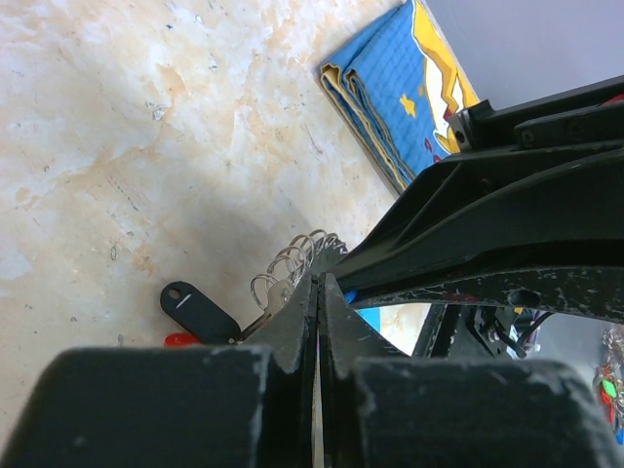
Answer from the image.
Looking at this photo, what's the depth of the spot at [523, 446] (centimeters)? Roughly 2.9 centimeters from the viewpoint.
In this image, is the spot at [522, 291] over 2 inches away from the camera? yep
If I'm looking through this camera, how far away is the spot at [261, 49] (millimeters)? Depth: 287 millimeters.
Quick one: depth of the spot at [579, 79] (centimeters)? The camera is 55.2 centimeters from the spot at [579, 79].
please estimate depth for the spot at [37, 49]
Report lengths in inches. That's 7.3 inches.
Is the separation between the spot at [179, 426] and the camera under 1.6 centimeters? nope
